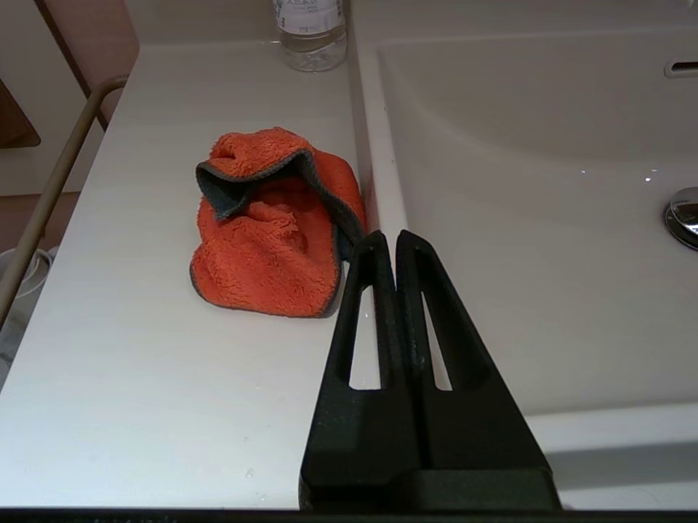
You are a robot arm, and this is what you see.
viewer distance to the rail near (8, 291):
33 centimeters.
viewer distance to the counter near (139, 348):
28 centimeters.
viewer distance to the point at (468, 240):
38 centimeters.
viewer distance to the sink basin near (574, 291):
36 centimeters.
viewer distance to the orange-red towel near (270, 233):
28 centimeters.
